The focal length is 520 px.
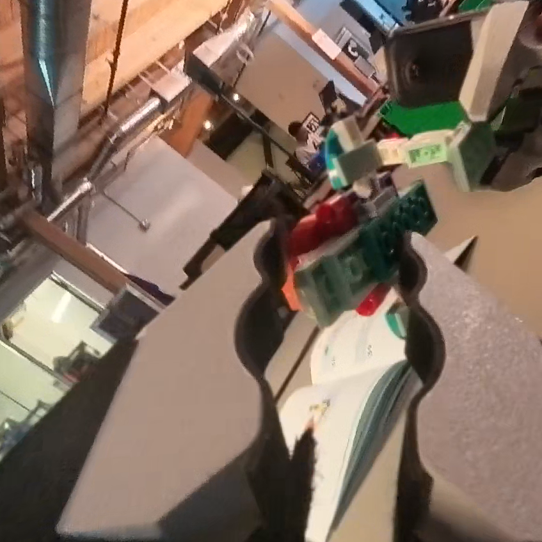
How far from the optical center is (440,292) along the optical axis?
10.4cm

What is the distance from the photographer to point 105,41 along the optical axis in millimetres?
5339

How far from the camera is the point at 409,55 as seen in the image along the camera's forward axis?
292 millimetres

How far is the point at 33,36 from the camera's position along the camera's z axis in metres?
3.659

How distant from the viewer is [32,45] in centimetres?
376.0

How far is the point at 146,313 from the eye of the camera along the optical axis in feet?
7.480

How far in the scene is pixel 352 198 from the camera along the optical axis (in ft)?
0.480

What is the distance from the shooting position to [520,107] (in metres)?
0.209
